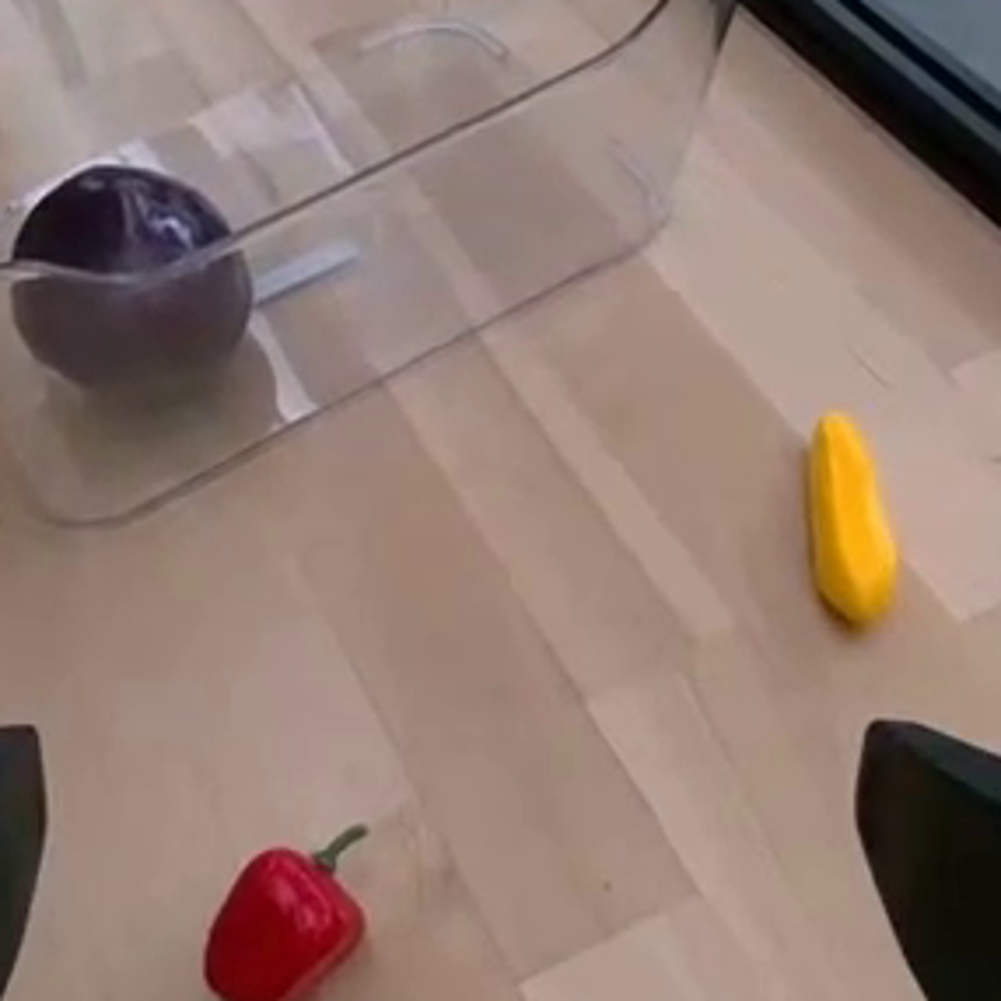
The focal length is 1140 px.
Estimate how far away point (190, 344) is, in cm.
30.7
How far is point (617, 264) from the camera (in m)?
0.365
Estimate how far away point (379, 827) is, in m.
0.276
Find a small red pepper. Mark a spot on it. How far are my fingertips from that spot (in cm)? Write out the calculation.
Where the fingertips would meet: at (447, 782), depth ≈ 10.9 cm
Small red pepper: at (285, 929), depth ≈ 24.3 cm
Ahead = object depth − fingertip depth = 24.3 − 10.9 = 13.4 cm
Right of the fingertips ≈ -2.2 cm
Down from the fingertips ≈ 5.4 cm
Straight-line distance = √(ahead² + right² + down²) = √(13.4² + (-2.2)² + 5.4²) = 14.6 cm
